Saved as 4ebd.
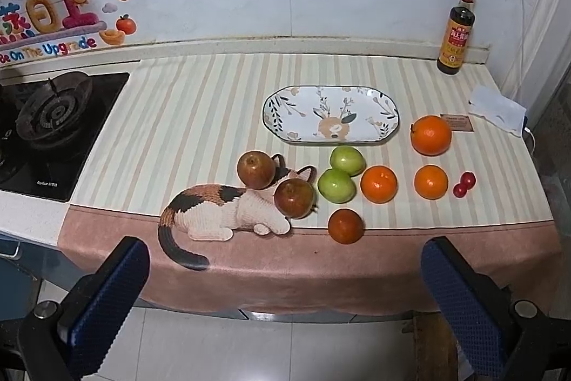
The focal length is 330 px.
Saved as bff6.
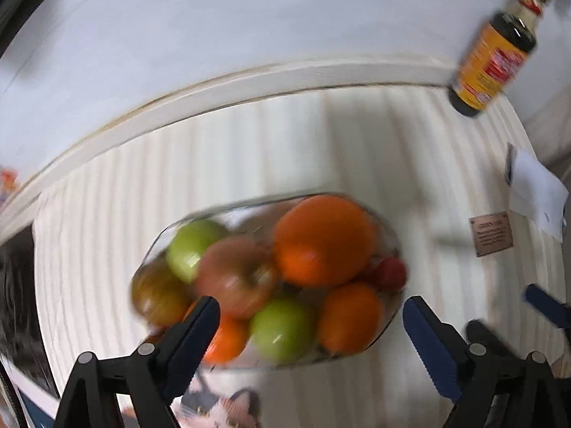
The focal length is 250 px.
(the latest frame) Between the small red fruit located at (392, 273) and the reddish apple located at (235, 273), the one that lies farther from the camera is the small red fruit.
